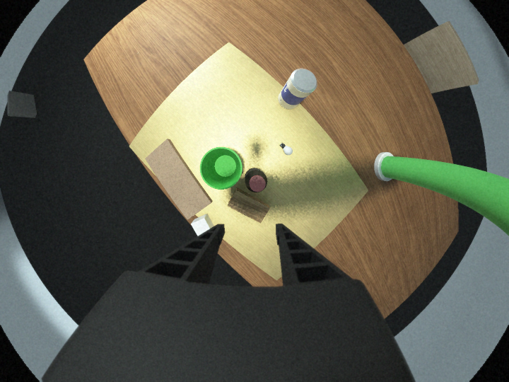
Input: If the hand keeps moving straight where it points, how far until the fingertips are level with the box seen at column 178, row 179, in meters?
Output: 0.268m or so.
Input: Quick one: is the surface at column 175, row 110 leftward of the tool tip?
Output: Yes.
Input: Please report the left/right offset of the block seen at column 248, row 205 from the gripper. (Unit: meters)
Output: Roughly 0.021m to the left for the block seen at column 248, row 205.
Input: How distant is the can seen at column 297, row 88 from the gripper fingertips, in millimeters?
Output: 271mm in a straight line.
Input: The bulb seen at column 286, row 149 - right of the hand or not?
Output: Yes.
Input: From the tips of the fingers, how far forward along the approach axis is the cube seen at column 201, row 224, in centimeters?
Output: Approx. 24.6cm.
